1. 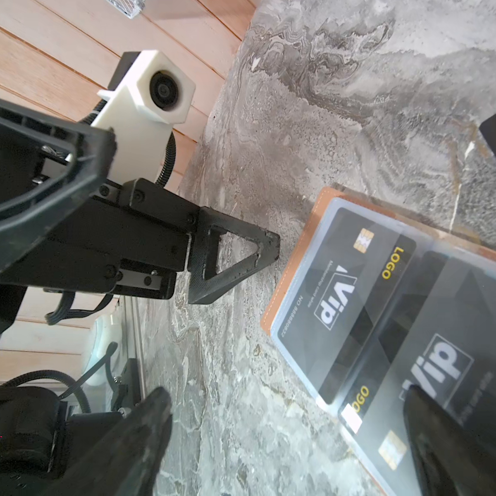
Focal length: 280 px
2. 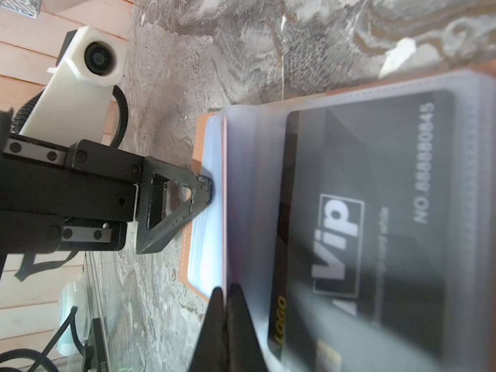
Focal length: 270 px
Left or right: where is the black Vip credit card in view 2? Right
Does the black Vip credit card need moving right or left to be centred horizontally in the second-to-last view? Left
